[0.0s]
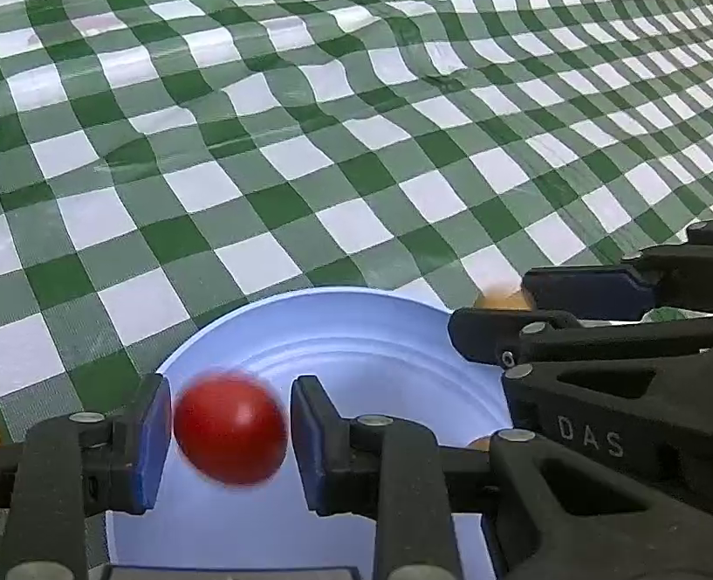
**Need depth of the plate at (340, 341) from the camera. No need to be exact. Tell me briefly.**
Looks like 29 cm.

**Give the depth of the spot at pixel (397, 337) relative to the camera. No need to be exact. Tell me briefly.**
It's about 30 cm away.

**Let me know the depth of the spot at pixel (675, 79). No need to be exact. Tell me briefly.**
Maybe 62 cm.

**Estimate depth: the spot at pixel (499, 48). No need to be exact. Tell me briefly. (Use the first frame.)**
Roughly 54 cm from the viewpoint.

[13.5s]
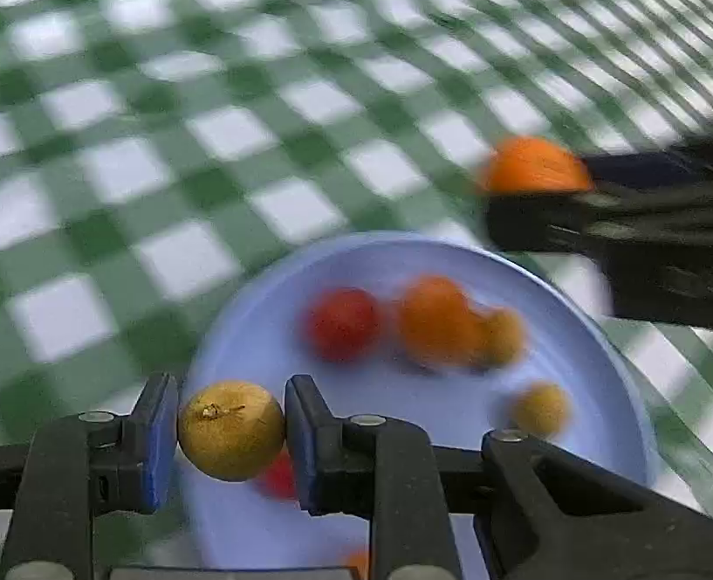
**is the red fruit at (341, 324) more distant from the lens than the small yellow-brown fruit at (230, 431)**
yes

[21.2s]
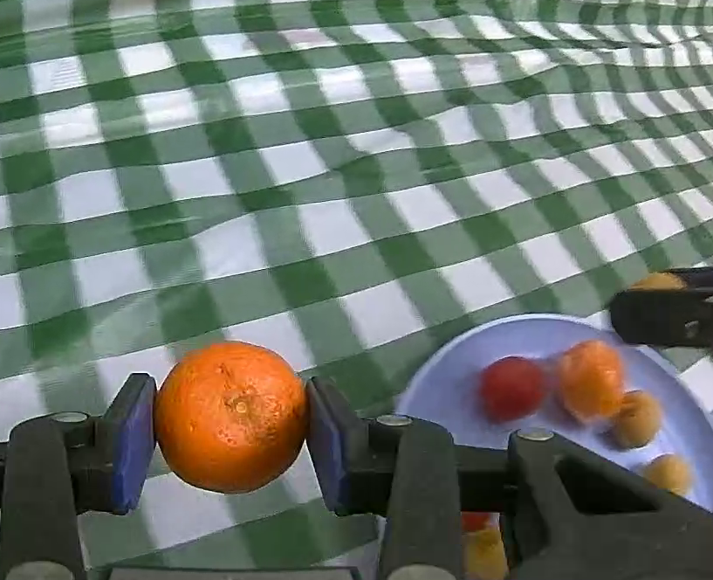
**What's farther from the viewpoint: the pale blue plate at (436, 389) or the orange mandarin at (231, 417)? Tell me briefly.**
I think the pale blue plate.

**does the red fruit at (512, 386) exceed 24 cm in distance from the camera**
yes

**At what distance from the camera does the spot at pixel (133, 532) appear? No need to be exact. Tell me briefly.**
24 cm or so.

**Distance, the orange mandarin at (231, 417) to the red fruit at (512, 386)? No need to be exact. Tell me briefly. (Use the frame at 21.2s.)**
Around 19 cm, point to point.

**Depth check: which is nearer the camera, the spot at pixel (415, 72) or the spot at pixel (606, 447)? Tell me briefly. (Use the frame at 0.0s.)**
The spot at pixel (606, 447) is closer.

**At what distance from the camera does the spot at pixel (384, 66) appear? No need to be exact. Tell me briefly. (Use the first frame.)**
That's 46 cm.

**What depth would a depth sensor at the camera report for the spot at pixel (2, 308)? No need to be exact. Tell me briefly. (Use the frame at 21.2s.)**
The spot at pixel (2, 308) sits about 27 cm away.

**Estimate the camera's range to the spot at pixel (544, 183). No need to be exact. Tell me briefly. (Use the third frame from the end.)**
I'd say 42 cm.

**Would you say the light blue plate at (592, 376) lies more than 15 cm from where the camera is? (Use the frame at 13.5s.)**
yes

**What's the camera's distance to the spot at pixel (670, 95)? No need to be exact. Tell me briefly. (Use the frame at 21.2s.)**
It's about 58 cm away.

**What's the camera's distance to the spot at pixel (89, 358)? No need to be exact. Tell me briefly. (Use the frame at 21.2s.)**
27 cm or so.

